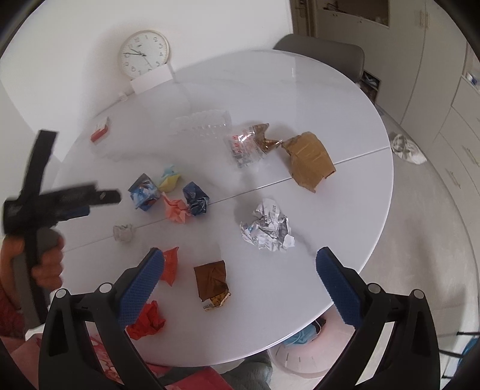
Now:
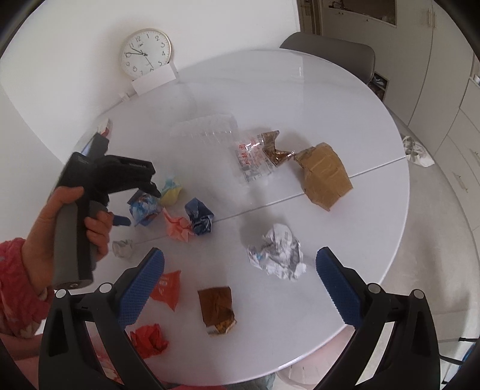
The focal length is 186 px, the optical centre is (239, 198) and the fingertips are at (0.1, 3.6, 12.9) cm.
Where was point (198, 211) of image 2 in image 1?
[195, 192]
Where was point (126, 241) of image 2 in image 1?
[126, 226]
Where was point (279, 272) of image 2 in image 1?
[269, 244]
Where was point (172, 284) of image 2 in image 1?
[170, 260]
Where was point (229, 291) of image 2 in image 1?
[223, 265]
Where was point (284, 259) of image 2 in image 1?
[273, 230]
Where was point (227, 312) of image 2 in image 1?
[221, 285]
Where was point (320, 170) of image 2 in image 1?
[304, 154]
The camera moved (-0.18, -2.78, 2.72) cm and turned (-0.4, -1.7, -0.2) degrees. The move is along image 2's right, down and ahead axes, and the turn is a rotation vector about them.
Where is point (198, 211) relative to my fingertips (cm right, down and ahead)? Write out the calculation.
Same point in image 1: (195, 192)
Lens distortion: small
Corrected for the turn = (195, 192) rotated by (0.4, 1.7, 0.2) degrees = (201, 191)
Parallax in y = 191 − 211 = -20 px
Pixels from centre = 191 − 198 = -7 px
Depth = (focal length × move down − pixels from centre × move ahead) / parallax = (186 × (-2.78) − (-7) × 2.72) / (-20) = (-517.08 − (-19.04)) / (-20) = -498.04 / (-20) = 24.9 cm
Right of the camera = (x − centre x) × depth / focal length = (198 − 239) × 24.9 / 186 = -5.5 cm
Down from the camera = (y − centre y) × depth / focal length = (211 − 198) × 24.9 / 186 = 1.7 cm
Offset = (right, down, depth) − fingertips = (-5.5, 1.7, 24.9) − (0.1, 3.6, 12.9) = (-5.6, -1.9, 12.0) cm
If I closed now, would that point be between the fingertips? no
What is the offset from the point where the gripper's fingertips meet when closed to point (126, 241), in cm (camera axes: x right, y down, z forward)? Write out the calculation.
Same point in image 1: (126, 226)
Lens distortion: too large to triangulate
Depth ≈ 27.3 cm
Right of the camera ≈ -19.6 cm
Down from the camera ≈ 7.5 cm
Offset = (right, down, depth) − fingertips = (-19.6, 7.5, 27.3) − (0.1, 3.6, 12.9) = (-19.7, 3.9, 14.4) cm
If I closed now, would that point be between the fingertips? no
